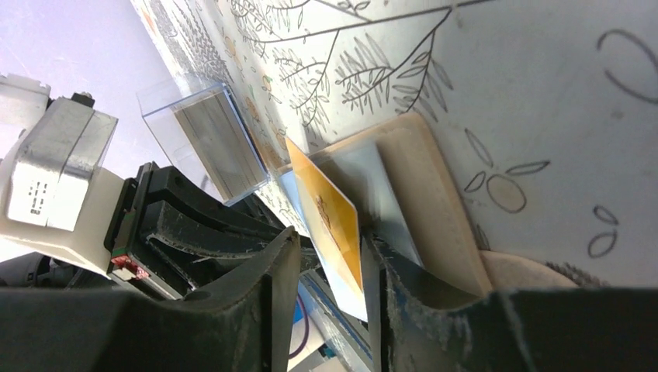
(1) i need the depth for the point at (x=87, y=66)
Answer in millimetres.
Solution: 631 mm.
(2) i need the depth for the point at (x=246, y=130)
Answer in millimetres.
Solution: 271 mm.
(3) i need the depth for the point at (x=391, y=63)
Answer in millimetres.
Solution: 81 mm.
